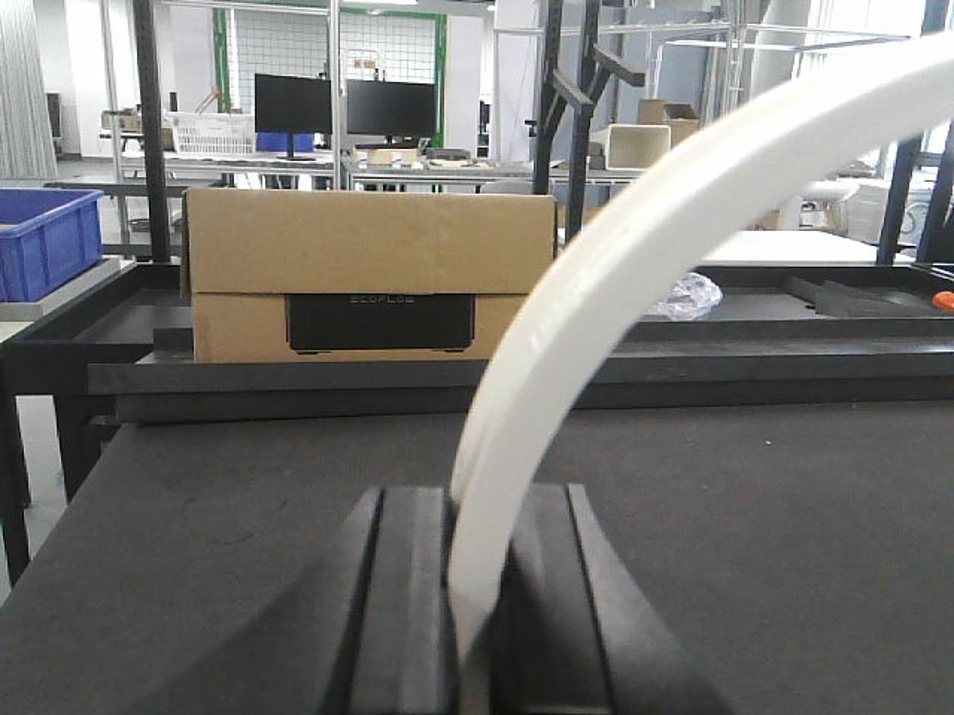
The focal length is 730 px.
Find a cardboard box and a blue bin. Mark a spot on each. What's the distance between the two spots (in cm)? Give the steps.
Cardboard box: at (300, 274), depth ~ 90.9 cm
Blue bin: at (51, 239), depth ~ 147.2 cm
Difference across the image ~ 62.4 cm
Depth difference = 147.2 - 90.9 = 56.3 cm
Distance = sqrt(difference across the image**2 + depth difference**2) = sqrt(62.4**2 + 56.3**2) = 84.0 cm
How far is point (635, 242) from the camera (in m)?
0.079
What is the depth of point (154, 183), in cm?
175.8
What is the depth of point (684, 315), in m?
1.717
